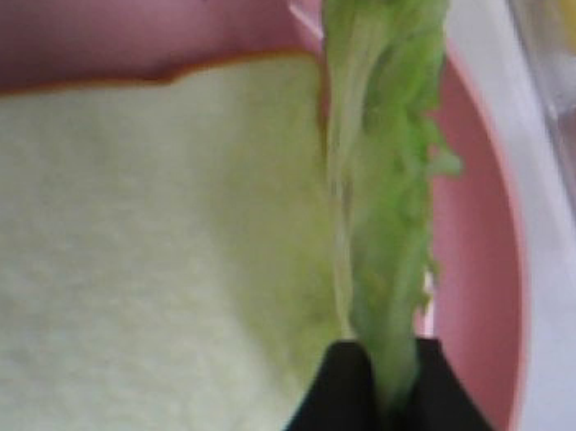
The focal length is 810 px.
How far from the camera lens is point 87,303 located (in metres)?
0.169

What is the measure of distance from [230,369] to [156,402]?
0.056ft

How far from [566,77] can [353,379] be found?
18.4 cm

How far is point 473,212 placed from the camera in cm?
21.7

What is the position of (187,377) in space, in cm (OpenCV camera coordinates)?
(-2.1, 3.5, 18.0)

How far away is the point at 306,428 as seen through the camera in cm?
9.2

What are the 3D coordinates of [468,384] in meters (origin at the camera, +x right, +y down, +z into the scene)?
(0.050, 0.047, 0.224)

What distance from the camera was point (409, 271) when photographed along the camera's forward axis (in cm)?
10.5

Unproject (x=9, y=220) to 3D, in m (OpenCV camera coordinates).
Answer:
(-0.052, 0.001, 0.161)

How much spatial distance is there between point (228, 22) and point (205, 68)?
25 millimetres

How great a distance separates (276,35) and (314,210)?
1.91 inches

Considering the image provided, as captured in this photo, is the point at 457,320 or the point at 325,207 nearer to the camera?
the point at 325,207

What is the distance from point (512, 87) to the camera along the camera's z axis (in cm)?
25.5

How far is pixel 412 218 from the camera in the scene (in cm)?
10.5

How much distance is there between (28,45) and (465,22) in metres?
0.129

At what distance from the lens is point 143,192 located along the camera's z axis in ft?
0.563

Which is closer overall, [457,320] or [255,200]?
[255,200]

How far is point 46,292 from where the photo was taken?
6.52 inches

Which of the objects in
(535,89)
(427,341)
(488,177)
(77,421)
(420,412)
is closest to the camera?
(420,412)

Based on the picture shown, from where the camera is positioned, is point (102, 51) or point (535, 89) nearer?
point (102, 51)

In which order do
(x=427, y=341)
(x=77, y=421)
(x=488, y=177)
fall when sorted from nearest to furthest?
(x=427, y=341) < (x=77, y=421) < (x=488, y=177)

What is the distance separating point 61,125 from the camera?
0.165m

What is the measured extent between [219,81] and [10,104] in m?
0.042
